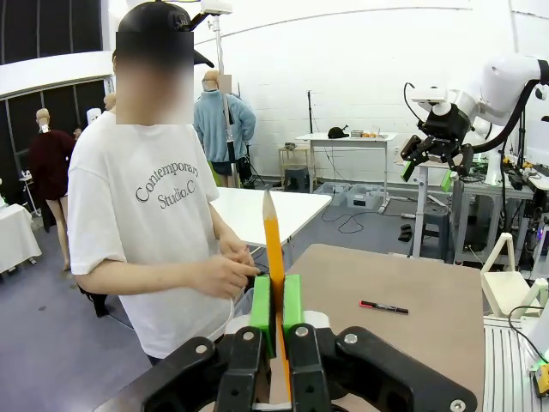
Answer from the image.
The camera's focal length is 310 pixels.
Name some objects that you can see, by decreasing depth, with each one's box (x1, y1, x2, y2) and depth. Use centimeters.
clear plastic bin: [315, 182, 352, 206]; 404.1 cm
clear plastic bin: [347, 184, 383, 210]; 373.1 cm
white table: [296, 132, 397, 213]; 339.2 cm
black cap: [328, 127, 349, 139]; 334.1 cm
white table: [0, 204, 41, 273]; 273.1 cm
light blue jacket: [194, 91, 256, 162]; 267.2 cm
mannequin: [29, 108, 75, 270]; 222.4 cm
dark red sweater: [29, 130, 75, 200]; 221.9 cm
white table: [212, 188, 331, 263]; 151.3 cm
white folding chair: [480, 233, 548, 318]; 98.5 cm
white table: [479, 317, 549, 412]; 55.4 cm
black cap: [115, 0, 214, 68]; 45.7 cm

